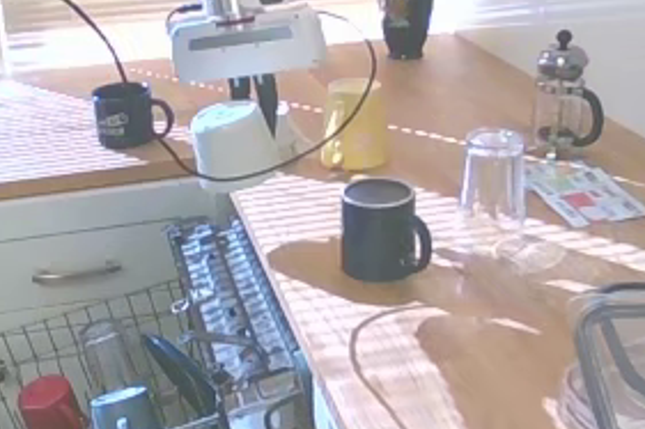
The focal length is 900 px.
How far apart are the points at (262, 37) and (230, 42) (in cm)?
4.4
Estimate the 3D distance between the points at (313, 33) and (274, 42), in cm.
5.2
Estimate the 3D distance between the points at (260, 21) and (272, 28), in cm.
1.6
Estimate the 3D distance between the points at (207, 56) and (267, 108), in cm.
9.9
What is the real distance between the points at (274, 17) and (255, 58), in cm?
5.9
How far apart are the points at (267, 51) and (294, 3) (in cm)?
6.6
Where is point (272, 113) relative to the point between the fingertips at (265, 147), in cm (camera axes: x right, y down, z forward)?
0.8, -4.2, -1.8
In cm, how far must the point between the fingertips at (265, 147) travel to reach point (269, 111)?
5.1
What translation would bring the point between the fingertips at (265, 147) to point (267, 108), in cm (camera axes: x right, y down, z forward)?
0.2, -4.7, -3.0
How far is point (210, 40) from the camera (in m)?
1.109
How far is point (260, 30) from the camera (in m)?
1.076
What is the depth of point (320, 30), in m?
1.062
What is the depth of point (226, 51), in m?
1.101
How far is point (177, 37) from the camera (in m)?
1.124
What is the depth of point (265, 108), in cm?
110.9
